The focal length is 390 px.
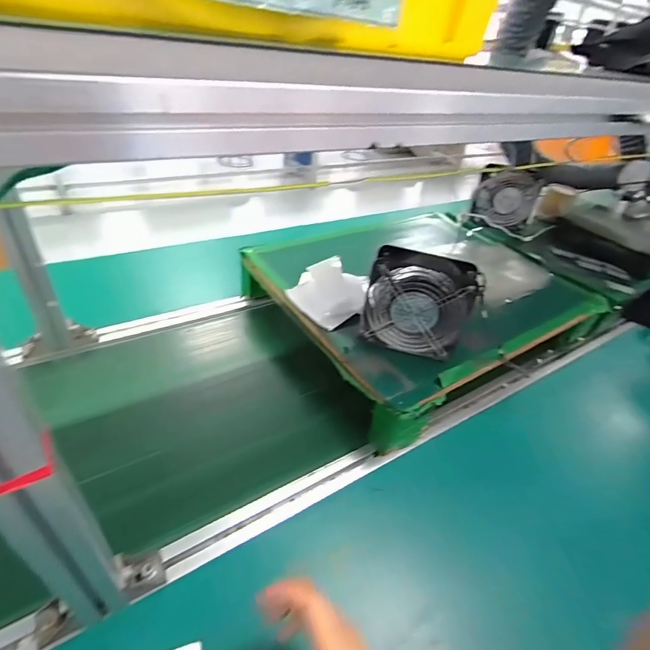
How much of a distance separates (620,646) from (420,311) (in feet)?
2.609

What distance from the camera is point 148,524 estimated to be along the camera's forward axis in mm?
714

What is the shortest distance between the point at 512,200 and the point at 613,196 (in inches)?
17.35

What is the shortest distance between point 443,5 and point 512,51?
0.750 meters

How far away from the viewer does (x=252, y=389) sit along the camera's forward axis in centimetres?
80.8

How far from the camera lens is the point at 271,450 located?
0.810 m

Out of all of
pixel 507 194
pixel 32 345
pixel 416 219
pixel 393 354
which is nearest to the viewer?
pixel 393 354

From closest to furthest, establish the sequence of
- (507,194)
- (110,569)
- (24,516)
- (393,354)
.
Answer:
(24,516)
(110,569)
(393,354)
(507,194)

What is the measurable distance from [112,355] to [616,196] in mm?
1479

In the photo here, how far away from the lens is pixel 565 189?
3.671ft

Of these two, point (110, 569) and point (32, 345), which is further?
point (32, 345)

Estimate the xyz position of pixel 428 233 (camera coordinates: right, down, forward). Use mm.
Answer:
(313, -276, 1169)

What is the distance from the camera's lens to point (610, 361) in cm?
89.2

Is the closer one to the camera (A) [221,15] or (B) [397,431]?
(A) [221,15]

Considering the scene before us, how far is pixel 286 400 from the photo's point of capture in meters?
0.816

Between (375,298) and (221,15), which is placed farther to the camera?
(375,298)

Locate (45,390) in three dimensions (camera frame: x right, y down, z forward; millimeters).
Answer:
(-445, 105, 617)

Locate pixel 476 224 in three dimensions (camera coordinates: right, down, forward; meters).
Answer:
(0.420, -0.277, 1.072)

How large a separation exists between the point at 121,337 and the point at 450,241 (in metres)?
0.890

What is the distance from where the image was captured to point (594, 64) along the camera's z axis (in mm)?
702

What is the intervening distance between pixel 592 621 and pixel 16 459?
105.9 centimetres

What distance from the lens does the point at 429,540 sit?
37.05 inches

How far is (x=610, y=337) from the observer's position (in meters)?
0.926
